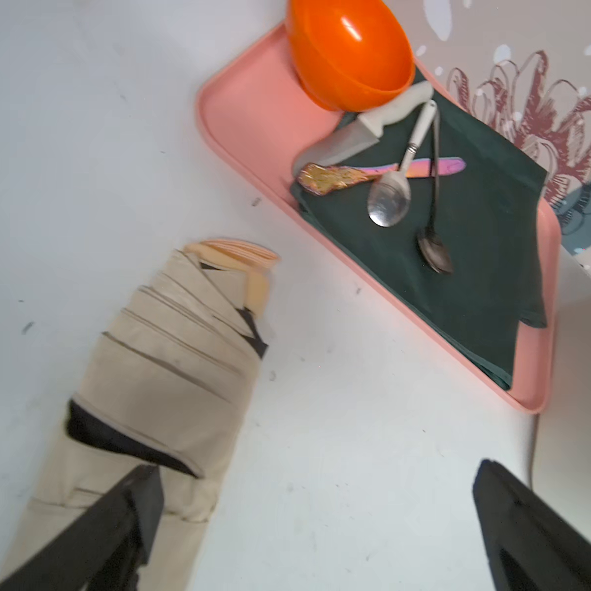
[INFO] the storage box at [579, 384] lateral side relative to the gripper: right
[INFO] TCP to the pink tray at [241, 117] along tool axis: 21.6 cm
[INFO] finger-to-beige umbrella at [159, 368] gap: 8.2 cm
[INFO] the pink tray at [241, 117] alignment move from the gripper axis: 5.8 cm left, 8.3 cm up
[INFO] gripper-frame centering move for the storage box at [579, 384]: 22.8 cm right, 11.3 cm down
